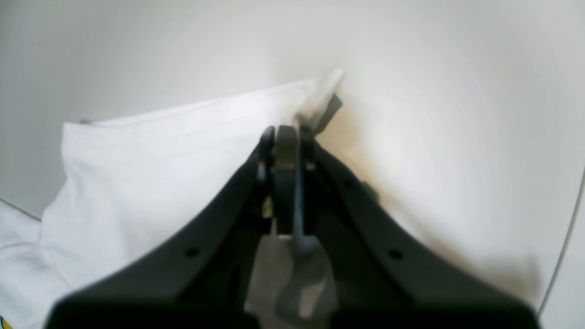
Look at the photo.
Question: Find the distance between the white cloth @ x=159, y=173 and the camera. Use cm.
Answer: About 15.3 cm

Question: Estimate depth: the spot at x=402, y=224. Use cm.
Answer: About 11.6 cm

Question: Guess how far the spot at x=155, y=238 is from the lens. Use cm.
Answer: About 14.9 cm

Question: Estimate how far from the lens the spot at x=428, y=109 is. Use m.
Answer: About 0.116 m

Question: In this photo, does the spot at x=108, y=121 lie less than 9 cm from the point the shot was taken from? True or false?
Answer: False

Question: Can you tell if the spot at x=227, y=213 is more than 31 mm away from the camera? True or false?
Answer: True

